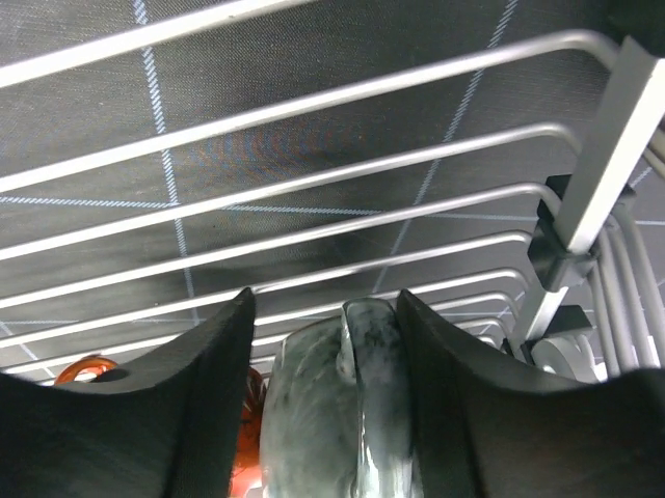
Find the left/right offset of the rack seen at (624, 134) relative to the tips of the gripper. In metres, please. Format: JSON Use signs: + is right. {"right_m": 0.062}
